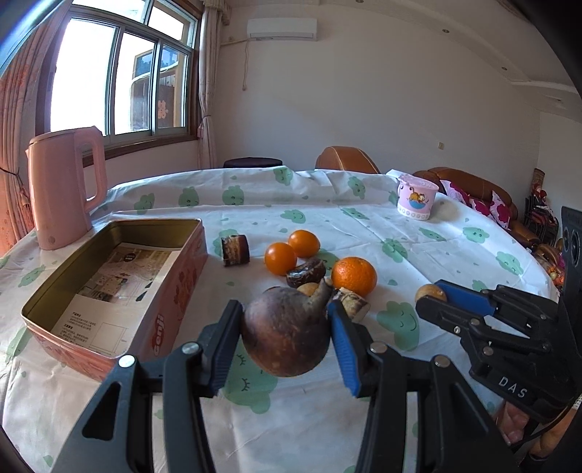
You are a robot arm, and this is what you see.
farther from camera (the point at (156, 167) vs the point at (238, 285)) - The point at (156, 167)
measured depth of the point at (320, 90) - 79.1 inches
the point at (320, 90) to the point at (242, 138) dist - 41.8 inches
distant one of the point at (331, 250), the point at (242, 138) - The point at (242, 138)
